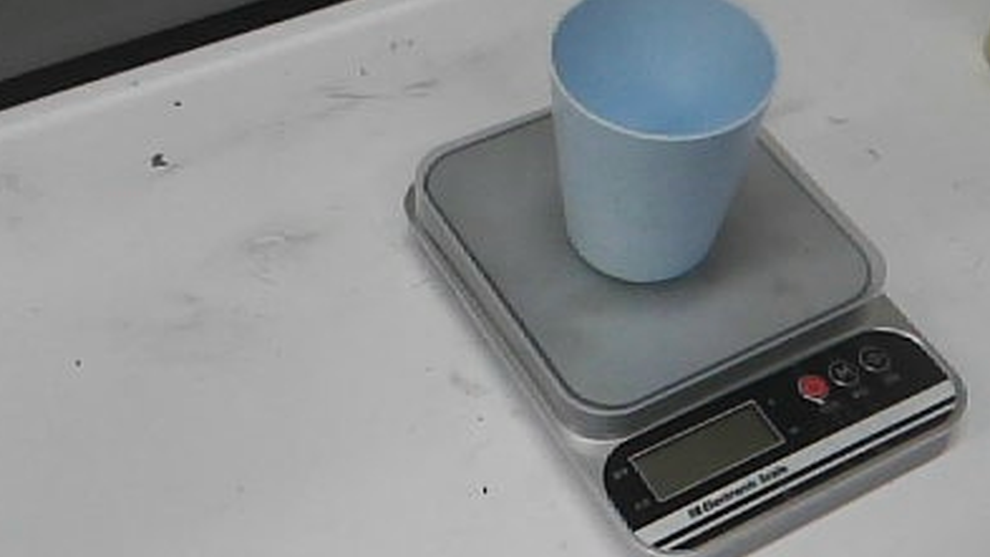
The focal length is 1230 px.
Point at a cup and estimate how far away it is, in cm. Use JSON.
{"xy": [663, 66], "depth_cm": 43.2}
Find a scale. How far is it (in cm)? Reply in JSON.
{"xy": [724, 404], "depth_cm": 45.0}
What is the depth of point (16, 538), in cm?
42.8
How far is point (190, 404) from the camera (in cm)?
46.3
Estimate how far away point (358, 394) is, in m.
0.47
